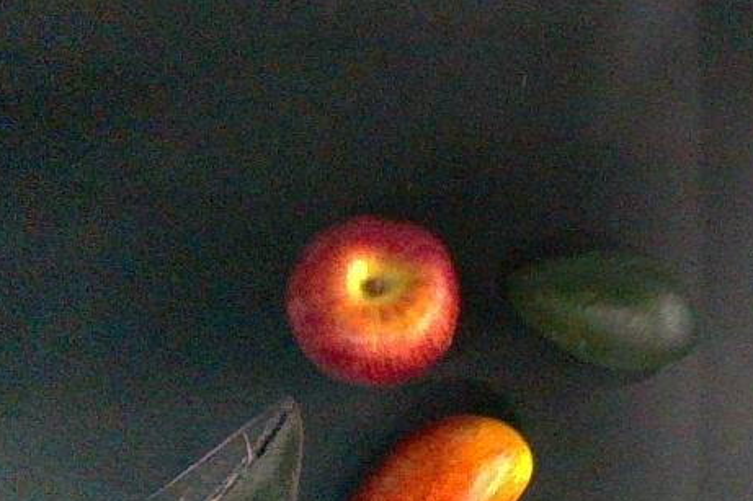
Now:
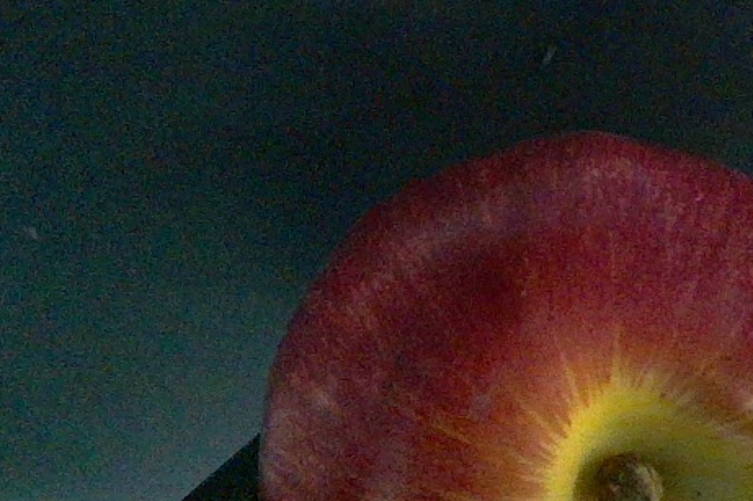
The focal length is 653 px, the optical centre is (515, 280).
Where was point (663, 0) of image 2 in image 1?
[461, 164]
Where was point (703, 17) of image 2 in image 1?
[479, 169]
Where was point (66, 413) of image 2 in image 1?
[198, 348]
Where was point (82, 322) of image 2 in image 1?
[207, 308]
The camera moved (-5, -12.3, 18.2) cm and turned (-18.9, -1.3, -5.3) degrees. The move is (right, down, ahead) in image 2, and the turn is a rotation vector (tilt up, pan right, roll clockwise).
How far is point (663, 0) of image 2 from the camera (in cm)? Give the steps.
In image 1: (461, 164)
Lens distortion: small
Without the rotation = (461, 164) rotated by (18.9, 1.3, 5.3) degrees = (493, -86)
Disparity in x = 493 - 663 = -170 px
Pixels from centre = 493 - 515 = -22 px
Depth = (focal length * move right - pixels from centre * move ahead) / disparity = (653 * (-5) - (-22) * 18.2) / (-170) = (-3265 - (-400.4)) / (-170) = -2864.6 / (-170) = 16.9 cm
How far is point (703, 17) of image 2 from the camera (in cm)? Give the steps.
In image 1: (479, 169)
Lens distortion: small
Without the rotation = (479, 169) rotated by (18.9, 1.3, 5.3) degrees = (513, -77)
Disparity in x = 513 - 703 = -190 px
Pixels from centre = 513 - 515 = -2 px
Depth = (focal length * move right - pixels from centre * move ahead) / disparity = (653 * (-5) - (-2) * 18.2) / (-190) = (-3265 - (-36.4)) / (-190) = -3228.6 / (-190) = 17.0 cm
